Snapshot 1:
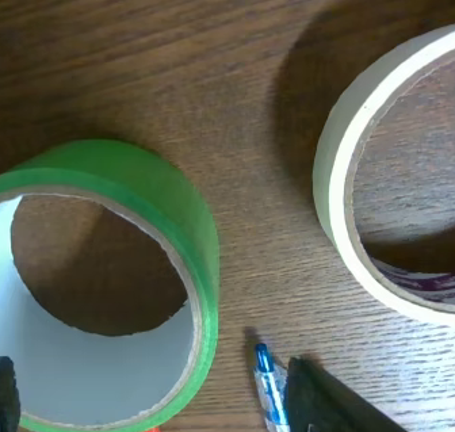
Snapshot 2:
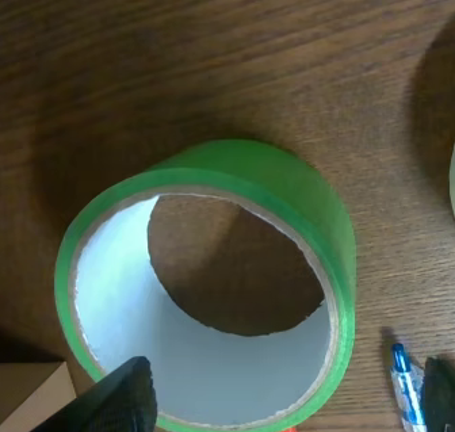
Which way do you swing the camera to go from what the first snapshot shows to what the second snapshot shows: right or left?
left
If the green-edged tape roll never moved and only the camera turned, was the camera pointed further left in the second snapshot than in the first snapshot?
yes
